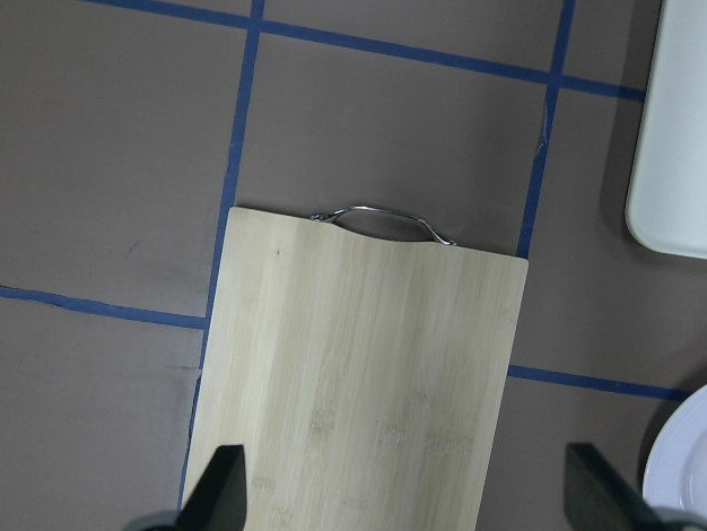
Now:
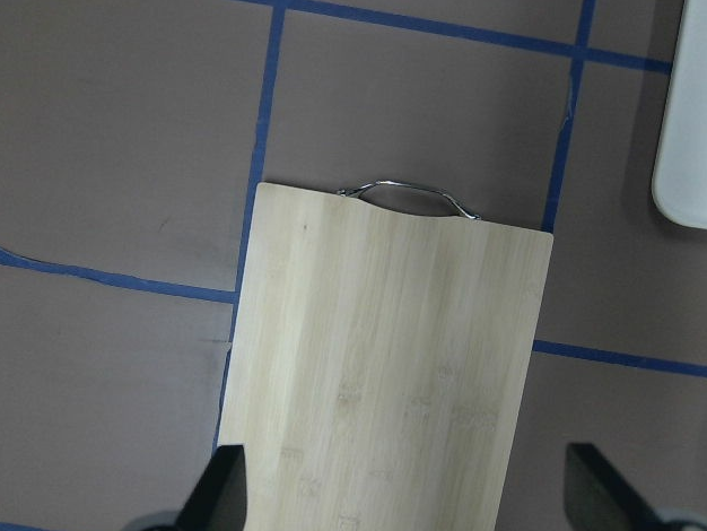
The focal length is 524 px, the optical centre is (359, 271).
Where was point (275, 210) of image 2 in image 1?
[247, 235]
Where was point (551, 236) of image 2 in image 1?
[526, 262]
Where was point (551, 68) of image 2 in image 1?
[526, 94]
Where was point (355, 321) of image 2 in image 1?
[328, 348]
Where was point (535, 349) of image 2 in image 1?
[510, 374]
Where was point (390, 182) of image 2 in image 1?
[364, 207]
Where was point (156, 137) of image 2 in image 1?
[125, 159]
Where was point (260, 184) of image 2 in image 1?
[232, 209]
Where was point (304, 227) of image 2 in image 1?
[277, 252]
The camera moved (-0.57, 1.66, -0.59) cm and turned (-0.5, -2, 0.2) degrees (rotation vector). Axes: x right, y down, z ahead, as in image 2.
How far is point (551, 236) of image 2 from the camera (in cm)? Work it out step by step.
Same point in image 1: (526, 262)
Lens distortion: small
Without the rotation = (526, 262) rotated by (0.5, 2, -0.2) degrees = (546, 257)
Parallax in y = 257 - 236 = 21 px
Pixels from centre = 257 - 271 = -14 px
Depth = (focal length · move down - pixels from centre · move ahead) / parallax = (524 · 1.66 - (-14) · (-0.59)) / 21 = (869.84 - 8.26) / 21 = 861.58 / 21 = 41.0 cm
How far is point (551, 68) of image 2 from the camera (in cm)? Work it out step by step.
Same point in image 1: (526, 94)
Lens distortion: small
Without the rotation = (526, 94) rotated by (0.5, 2, -0.2) degrees = (546, 86)
Parallax in y = 86 - 68 = 18 px
Pixels from centre = 86 - 271 = -185 px
Depth = (focal length · move down - pixels from centre · move ahead) / parallax = (524 · 1.66 - (-185) · (-0.59)) / 18 = (869.84 - 109.15) / 18 = 760.69 / 18 = 42.3 cm
